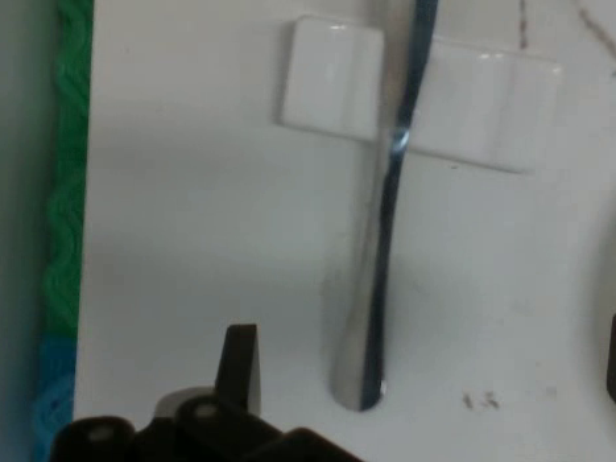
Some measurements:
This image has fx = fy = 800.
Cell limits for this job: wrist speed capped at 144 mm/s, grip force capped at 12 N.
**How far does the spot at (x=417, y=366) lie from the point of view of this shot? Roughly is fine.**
33 centimetres

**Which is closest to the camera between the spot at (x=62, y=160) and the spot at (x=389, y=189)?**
the spot at (x=389, y=189)

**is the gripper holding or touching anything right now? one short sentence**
The gripper doesn't appear to be holding anything.

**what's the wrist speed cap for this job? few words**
144 mm/s

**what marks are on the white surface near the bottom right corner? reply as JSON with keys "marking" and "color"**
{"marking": "small smudges or specks", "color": "dark brown"}

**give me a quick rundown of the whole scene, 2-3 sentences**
A shiny metal utensil handle lies on a white surface, across a glossy white rectangular piece. Green and blue wavy-looking material runs along the left edge. Black gripper parts show at the bottom and at the right edge.

